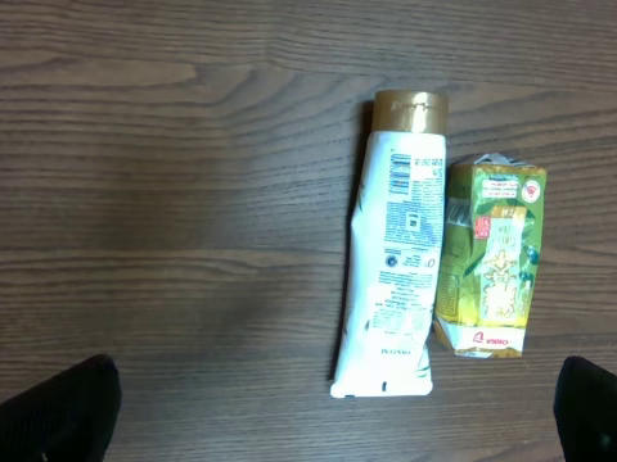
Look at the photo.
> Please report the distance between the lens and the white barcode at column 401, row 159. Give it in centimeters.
25.8 cm
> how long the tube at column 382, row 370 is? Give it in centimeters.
20.4 cm
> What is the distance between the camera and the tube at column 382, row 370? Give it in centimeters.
28.6 cm
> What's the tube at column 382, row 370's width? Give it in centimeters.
5.8 cm
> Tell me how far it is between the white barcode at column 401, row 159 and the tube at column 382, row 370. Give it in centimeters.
14.3 cm
